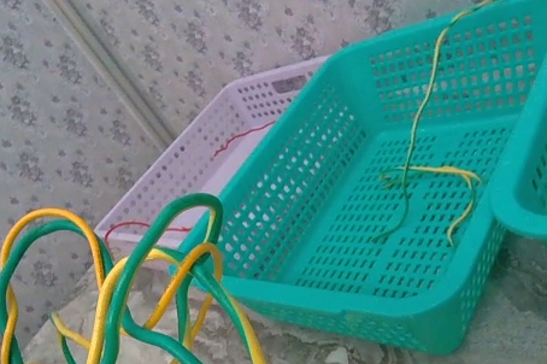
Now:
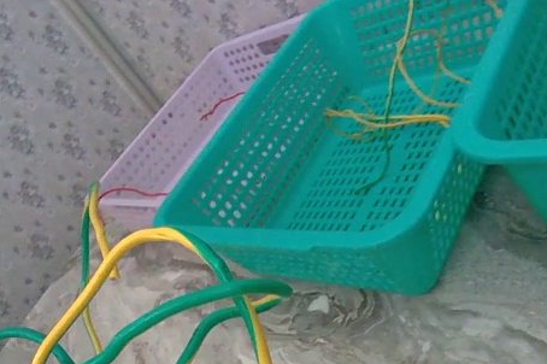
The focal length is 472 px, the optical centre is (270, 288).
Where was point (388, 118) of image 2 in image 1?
[408, 167]
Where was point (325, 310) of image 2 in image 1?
[344, 363]
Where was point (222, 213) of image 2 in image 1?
[237, 256]
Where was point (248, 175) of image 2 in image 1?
[264, 217]
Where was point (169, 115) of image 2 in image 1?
[181, 148]
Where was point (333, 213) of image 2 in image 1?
[350, 261]
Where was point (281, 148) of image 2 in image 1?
[297, 191]
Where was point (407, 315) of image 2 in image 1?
out of view
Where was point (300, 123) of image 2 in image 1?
[316, 166]
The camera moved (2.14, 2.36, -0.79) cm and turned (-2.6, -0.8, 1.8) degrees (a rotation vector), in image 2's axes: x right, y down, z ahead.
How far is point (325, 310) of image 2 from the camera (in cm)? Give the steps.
Match in image 1: (344, 363)
Lens distortion: small
Without the rotation = (344, 363) rotated by (2.6, 0.8, -1.8) degrees = (352, 339)
Disparity in y = 339 - 310 = 29 px
Pixels from centre = 339 - 288 = 51 px
Depth = (focal length · move down - pixels from centre · move ahead) / disparity = (472 · 2.36 - 51 · (-0.79)) / 29 = (1113.92 - (-40.29)) / 29 = 1154.21 / 29 = 39.8 cm
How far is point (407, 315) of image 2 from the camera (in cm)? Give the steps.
Match in image 1: out of view, so can't triangulate
Depth by eye ≈ 34.4 cm
